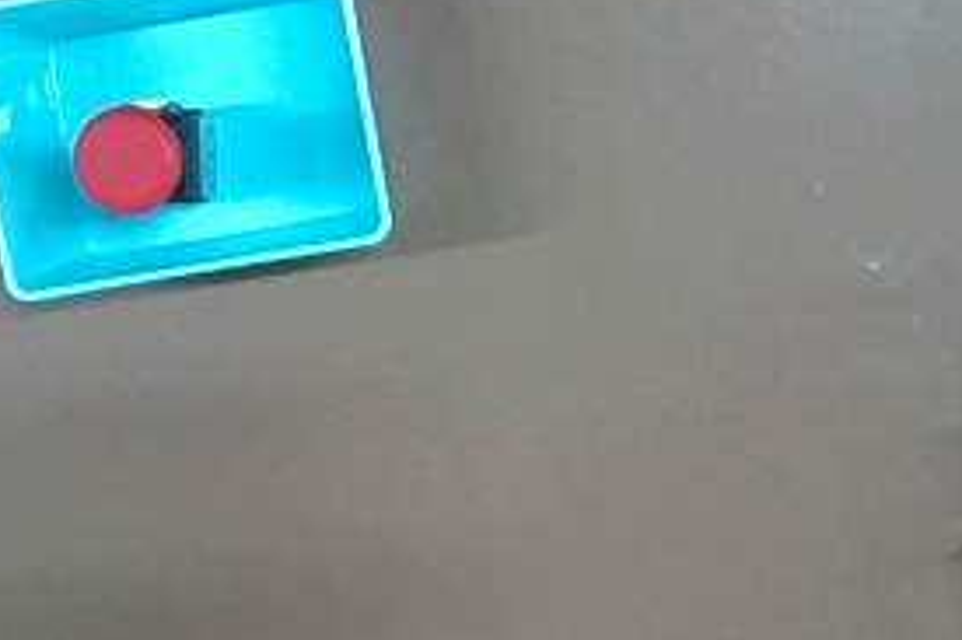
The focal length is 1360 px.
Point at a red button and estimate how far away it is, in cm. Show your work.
Pixel: (127, 148)
Edge pixels: (129, 106), (129, 215)
Apparent size = 215 - 106 = 109 px
Physical size ≈ 3.8 cm
Distance from the camera = focal length · physical size / apparent size = 1360 · 3.8 / 109 = 47.4 cm
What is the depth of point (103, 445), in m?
0.572
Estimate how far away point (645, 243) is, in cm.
55.5
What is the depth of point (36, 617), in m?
0.583
